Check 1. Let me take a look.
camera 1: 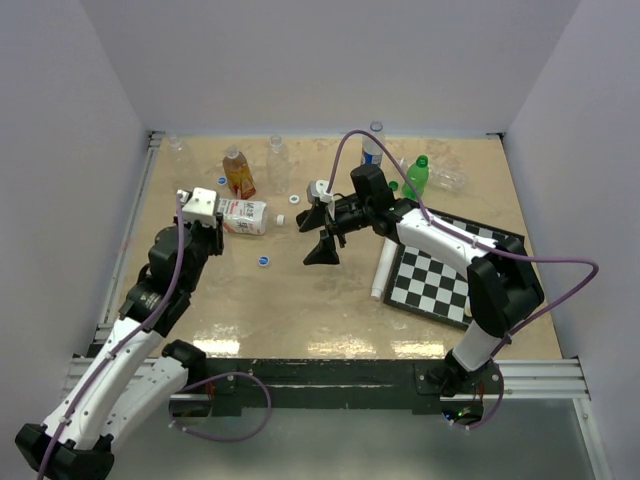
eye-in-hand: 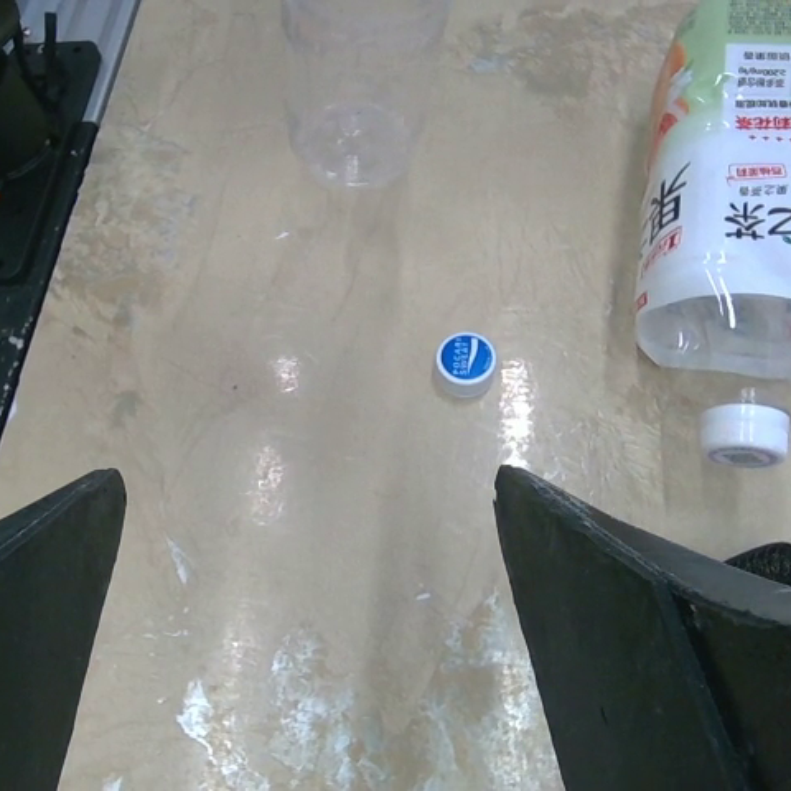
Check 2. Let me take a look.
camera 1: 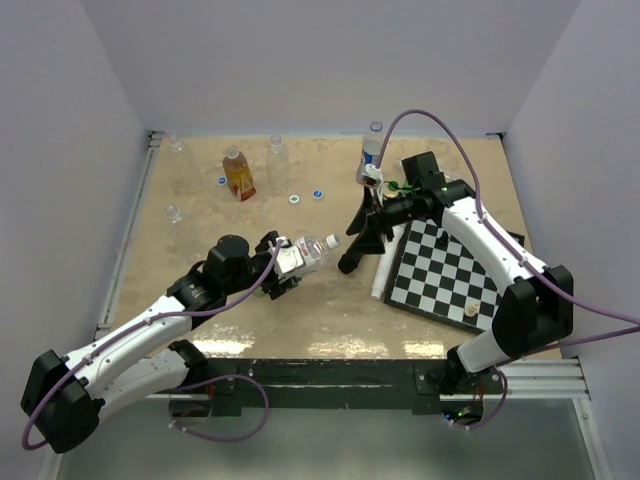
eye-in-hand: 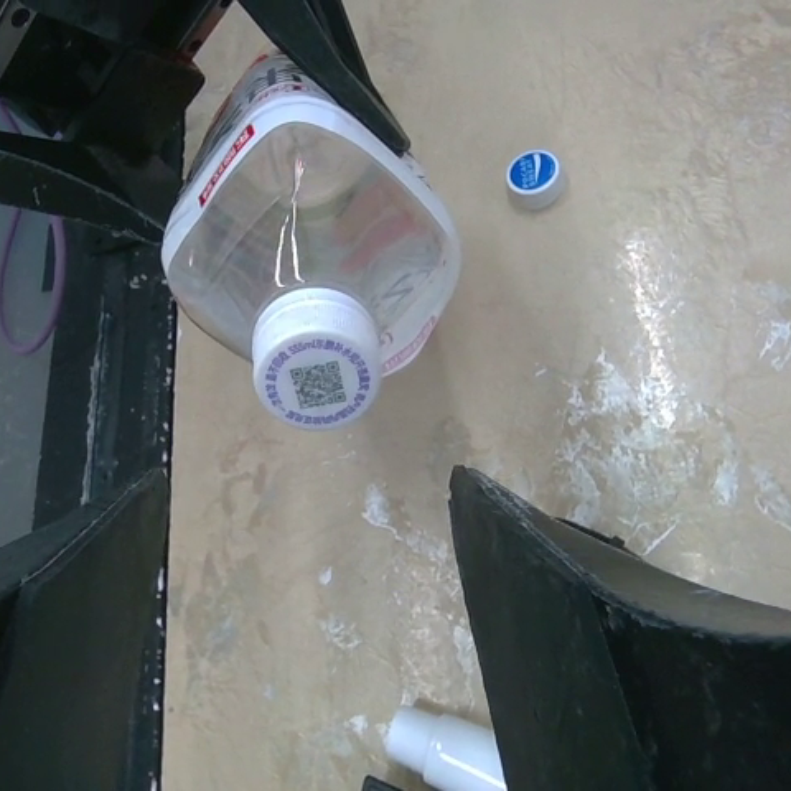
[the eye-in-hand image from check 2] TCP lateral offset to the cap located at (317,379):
3 millimetres right.
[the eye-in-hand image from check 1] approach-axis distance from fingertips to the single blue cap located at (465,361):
138 millimetres.
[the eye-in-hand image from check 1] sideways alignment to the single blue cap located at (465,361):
77 millimetres right.
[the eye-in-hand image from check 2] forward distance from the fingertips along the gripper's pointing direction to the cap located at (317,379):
15 millimetres.
